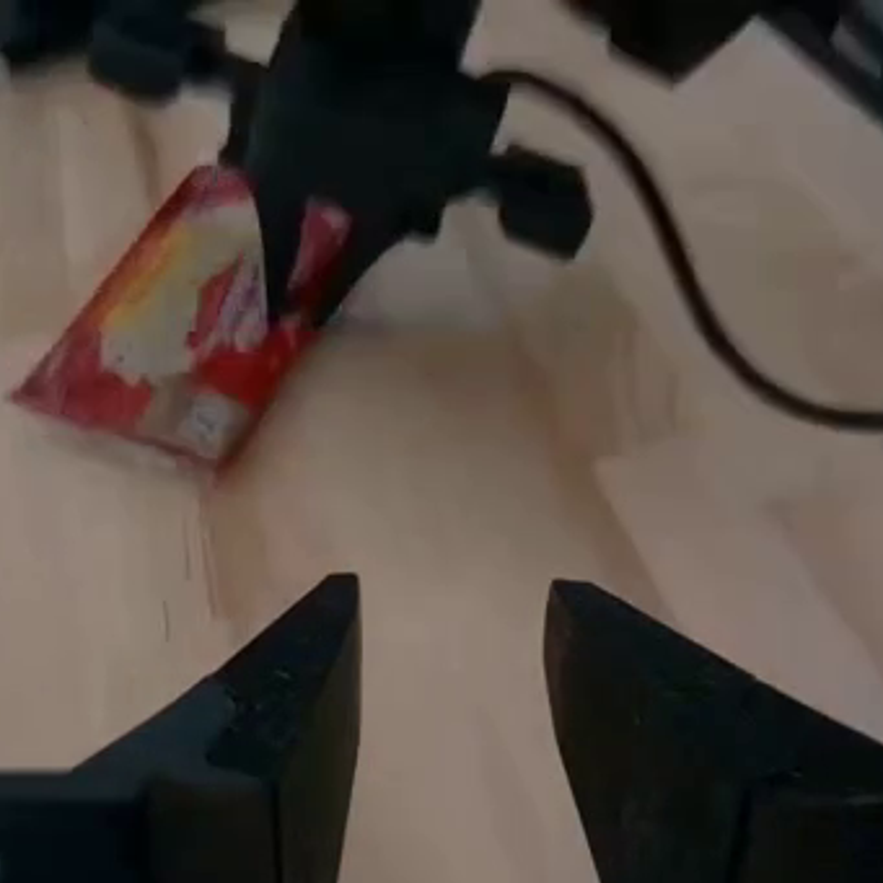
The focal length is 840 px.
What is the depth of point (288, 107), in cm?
25.3
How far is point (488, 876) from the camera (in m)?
0.232
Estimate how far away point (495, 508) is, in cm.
30.2
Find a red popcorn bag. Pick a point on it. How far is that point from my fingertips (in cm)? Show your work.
Where the fingertips would meet: at (467, 621), depth ≈ 11.0 cm
Red popcorn bag: at (167, 363), depth ≈ 33.2 cm
Forward = object depth - fingertip depth = 33.2 - 11.0 = 22.2 cm
Right of the fingertips ≈ -9.8 cm
Down from the fingertips ≈ -6.3 cm
Total distance = sqrt(forward^2 + right^2 + down^2) = sqrt(22.2^2 + (-9.8)^2 + (-6.3)^2) = 25.1 cm
